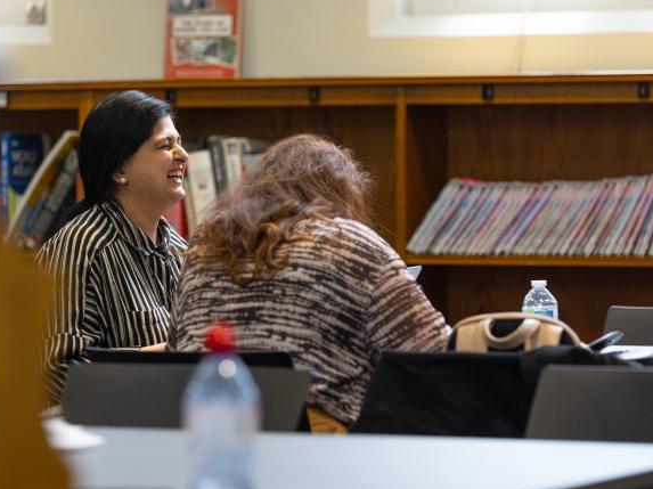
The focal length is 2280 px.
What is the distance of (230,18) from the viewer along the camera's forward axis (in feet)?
26.9

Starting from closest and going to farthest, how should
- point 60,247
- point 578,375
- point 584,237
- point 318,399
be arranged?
point 578,375, point 318,399, point 60,247, point 584,237

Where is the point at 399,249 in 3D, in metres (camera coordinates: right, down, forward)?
(0.24, 0.02, 7.60)

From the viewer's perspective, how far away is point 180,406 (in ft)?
11.7

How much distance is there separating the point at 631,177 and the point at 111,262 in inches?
109

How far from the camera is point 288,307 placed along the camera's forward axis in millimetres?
4310

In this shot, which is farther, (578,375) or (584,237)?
(584,237)

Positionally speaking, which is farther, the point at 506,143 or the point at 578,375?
the point at 506,143

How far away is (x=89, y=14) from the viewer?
851cm

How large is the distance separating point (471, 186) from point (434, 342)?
3.58 m

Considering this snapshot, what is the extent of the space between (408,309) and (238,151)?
144 inches

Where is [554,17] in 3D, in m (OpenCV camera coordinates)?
(0.79, -0.78, 7.90)

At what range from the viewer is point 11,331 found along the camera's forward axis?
6.20ft

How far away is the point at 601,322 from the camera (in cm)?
806

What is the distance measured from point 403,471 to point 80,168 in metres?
3.58

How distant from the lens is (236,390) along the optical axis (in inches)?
81.9

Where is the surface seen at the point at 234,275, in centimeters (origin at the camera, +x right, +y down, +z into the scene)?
(-18, 6, 437)

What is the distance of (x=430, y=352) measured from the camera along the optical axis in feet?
12.2

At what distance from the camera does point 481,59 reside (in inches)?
312

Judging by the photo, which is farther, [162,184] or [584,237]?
[584,237]

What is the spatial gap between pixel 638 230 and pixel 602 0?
36.0 inches

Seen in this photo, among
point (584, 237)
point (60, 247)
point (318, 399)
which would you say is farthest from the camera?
point (584, 237)

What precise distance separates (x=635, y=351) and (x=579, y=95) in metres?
2.78
